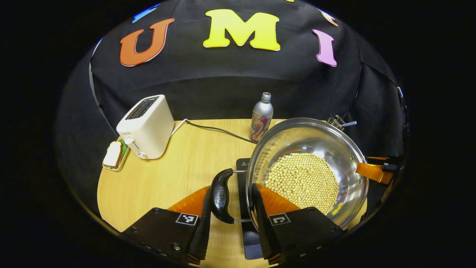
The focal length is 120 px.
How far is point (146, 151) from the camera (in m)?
0.289
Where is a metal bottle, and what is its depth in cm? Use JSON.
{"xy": [261, 117], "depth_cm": 32.9}
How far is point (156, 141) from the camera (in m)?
0.302
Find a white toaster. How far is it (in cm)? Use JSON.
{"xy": [147, 126], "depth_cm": 25.4}
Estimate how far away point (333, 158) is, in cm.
21.5
